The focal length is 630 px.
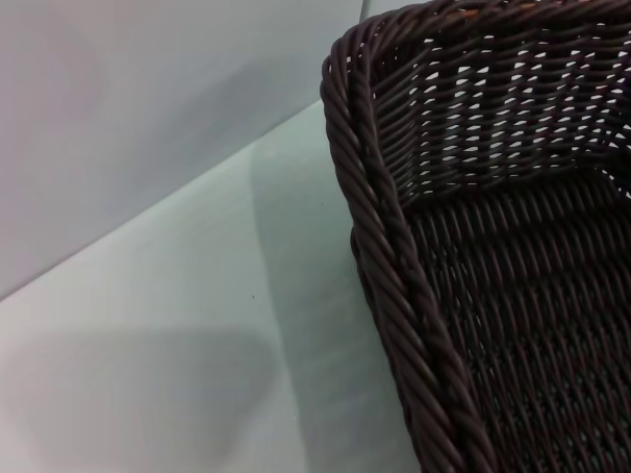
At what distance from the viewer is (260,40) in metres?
0.341

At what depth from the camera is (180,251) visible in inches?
15.56

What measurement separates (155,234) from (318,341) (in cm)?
12.2

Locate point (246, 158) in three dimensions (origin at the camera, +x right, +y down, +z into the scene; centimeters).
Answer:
(-4.7, -5.3, 43.0)

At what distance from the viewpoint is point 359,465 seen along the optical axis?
0.350m

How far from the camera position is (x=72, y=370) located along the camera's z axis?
0.355 meters

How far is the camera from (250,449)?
0.346 m

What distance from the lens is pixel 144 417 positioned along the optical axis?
0.347 m

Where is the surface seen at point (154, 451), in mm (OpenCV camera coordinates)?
(-86, 115, 339)

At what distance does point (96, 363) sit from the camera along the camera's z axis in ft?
1.174

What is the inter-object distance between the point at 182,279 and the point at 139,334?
0.042 metres

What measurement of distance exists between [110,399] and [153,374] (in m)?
0.026

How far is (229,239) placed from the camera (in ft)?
1.324

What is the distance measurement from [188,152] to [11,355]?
5.97 inches

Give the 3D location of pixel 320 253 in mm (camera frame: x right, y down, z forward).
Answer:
(3, 11, 407)

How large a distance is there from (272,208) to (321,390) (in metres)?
0.123

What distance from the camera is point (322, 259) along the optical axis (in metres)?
0.405

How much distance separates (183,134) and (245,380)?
145 millimetres
